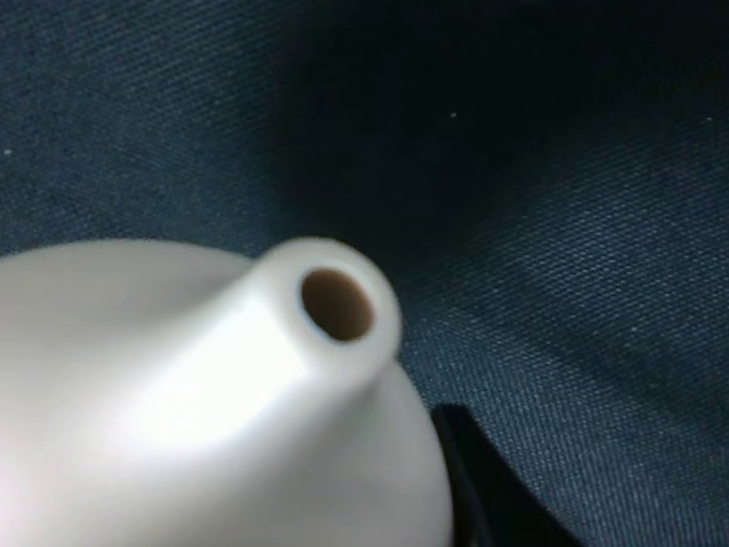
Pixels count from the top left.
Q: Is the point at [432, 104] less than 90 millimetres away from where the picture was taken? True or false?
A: False
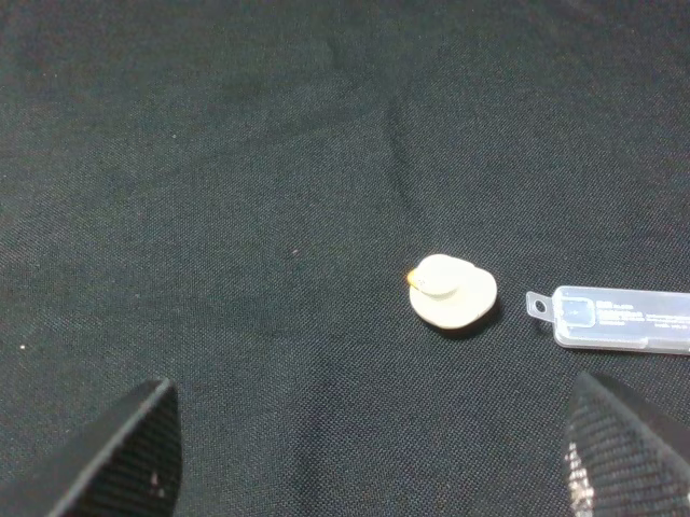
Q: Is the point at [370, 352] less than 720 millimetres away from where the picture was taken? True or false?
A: True
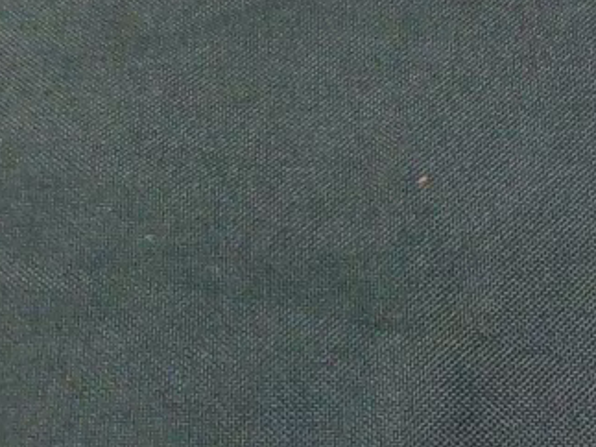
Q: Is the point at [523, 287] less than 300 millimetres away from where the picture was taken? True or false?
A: False
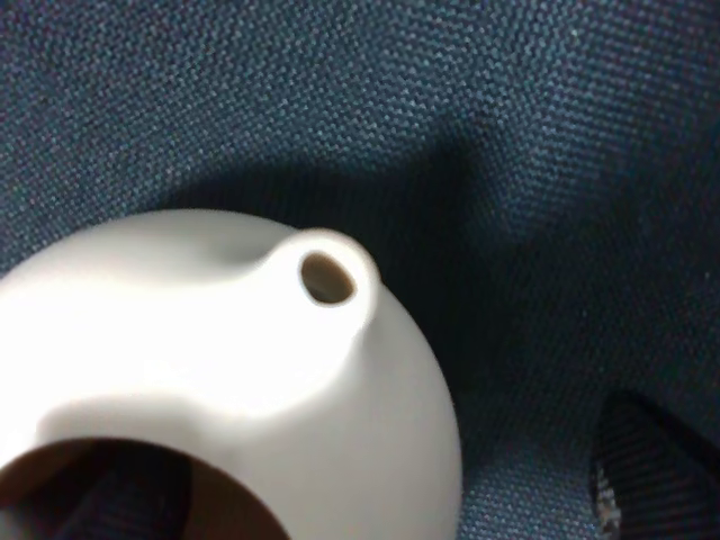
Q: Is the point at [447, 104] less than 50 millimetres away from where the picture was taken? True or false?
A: False
